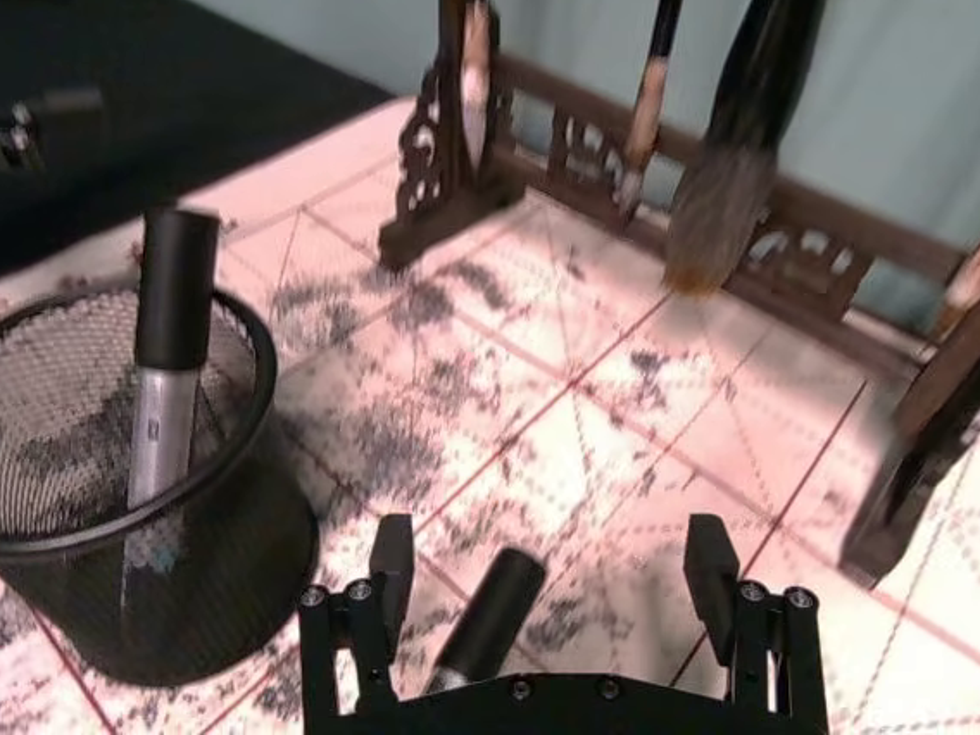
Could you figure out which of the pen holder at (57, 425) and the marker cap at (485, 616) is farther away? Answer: the pen holder
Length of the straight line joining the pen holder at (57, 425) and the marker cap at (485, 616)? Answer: 17.5 cm
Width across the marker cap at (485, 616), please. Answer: 1.8 cm
